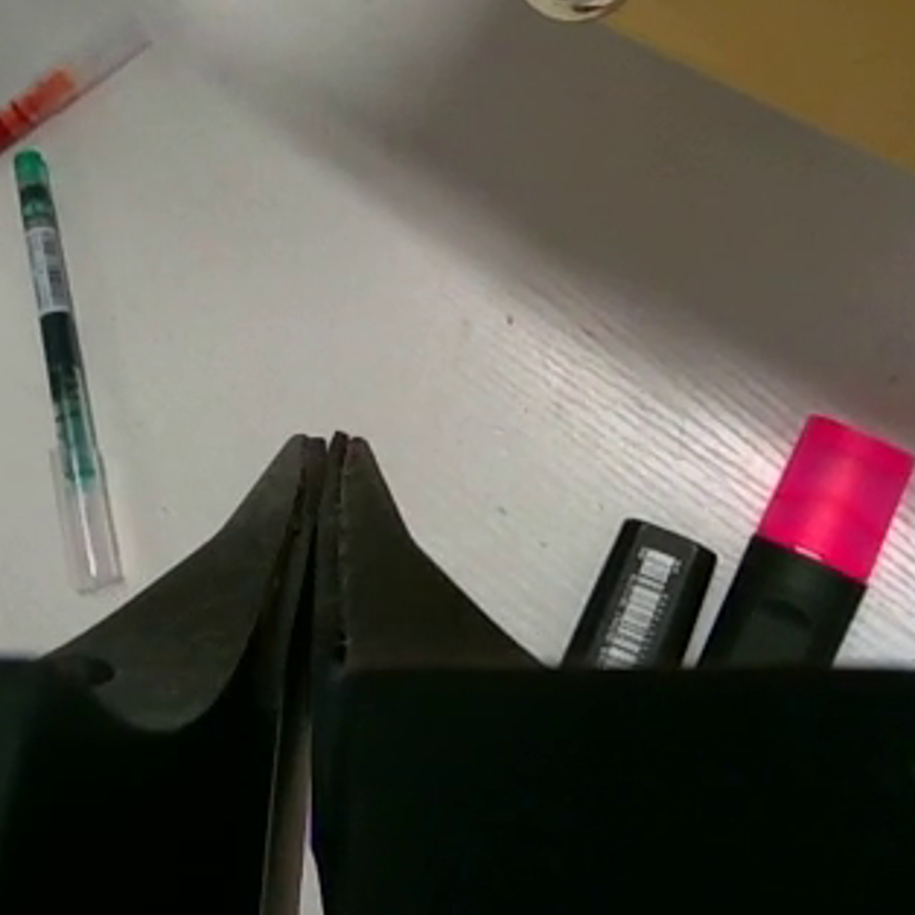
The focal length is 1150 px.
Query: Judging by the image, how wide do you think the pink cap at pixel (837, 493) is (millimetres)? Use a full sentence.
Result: The width across the pink cap at pixel (837, 493) works out to 25 millimetres.
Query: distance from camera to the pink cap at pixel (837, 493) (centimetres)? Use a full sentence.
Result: The range from the camera to the pink cap at pixel (837, 493) is 26.3 centimetres.
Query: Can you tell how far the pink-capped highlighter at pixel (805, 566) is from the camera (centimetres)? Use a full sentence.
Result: The pink-capped highlighter at pixel (805, 566) lies at roughly 26.0 centimetres from the camera.
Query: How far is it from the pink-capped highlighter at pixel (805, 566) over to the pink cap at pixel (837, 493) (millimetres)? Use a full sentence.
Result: The distance separating the pink-capped highlighter at pixel (805, 566) and the pink cap at pixel (837, 493) is roughly 19 millimetres.
